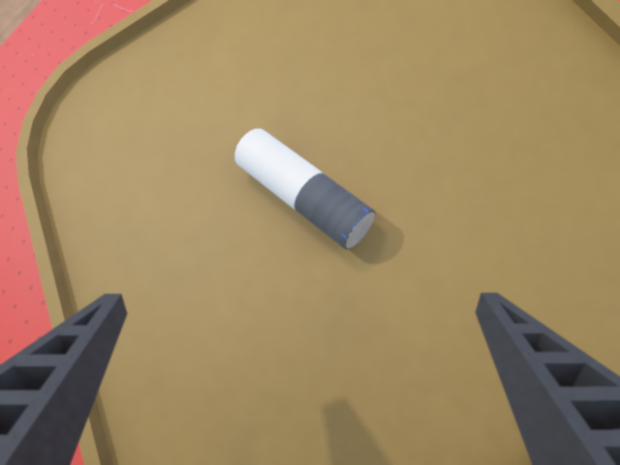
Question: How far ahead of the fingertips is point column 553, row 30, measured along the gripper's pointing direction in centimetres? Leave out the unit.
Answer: 11.8

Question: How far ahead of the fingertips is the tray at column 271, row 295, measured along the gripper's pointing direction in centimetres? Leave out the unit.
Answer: 5.1

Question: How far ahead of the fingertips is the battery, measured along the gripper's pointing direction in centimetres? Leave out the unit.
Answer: 6.7

